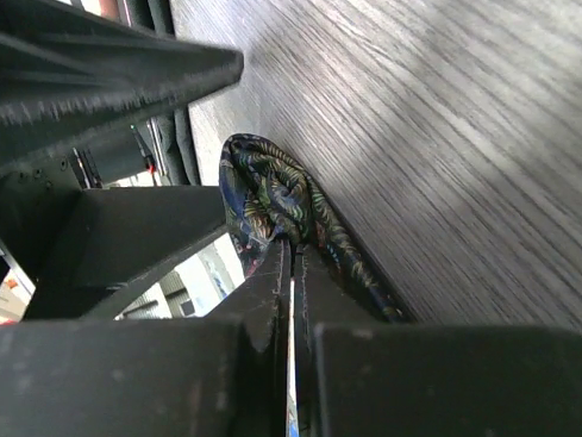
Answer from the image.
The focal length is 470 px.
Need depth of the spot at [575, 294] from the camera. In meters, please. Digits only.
0.067
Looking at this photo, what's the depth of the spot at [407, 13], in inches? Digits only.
3.0
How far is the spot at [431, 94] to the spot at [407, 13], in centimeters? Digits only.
1.4
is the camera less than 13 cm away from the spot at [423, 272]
Yep
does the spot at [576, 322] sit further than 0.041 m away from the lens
Yep
